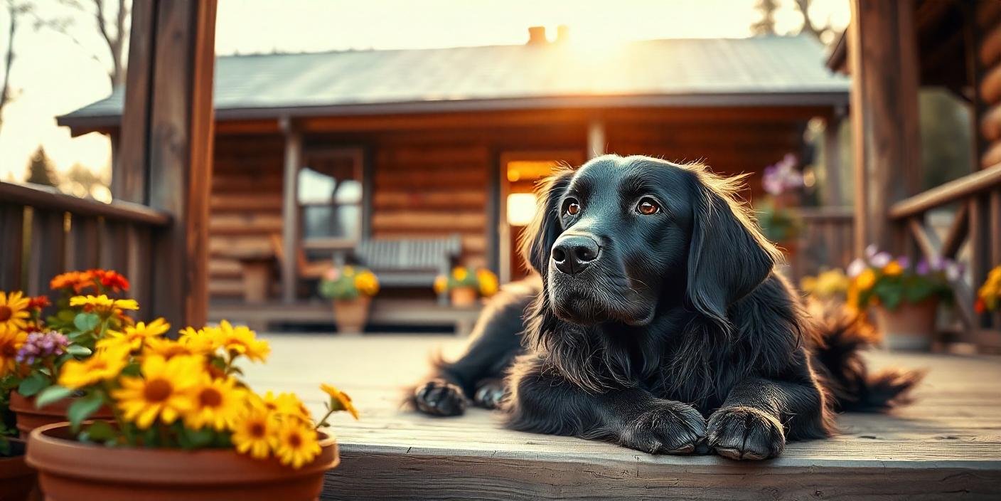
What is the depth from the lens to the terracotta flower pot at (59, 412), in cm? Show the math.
Edge pixels: (9, 407), (113, 418)
True size parallel to the image plane ≈ 23.5 cm
Apparent size = √((113 - 9)² + (418 - 407)²) = 105 px
Focal length ≈ 730 px
Depth = focal length · true size / apparent size = 730 · 23.5 / 105 = 163.4 cm
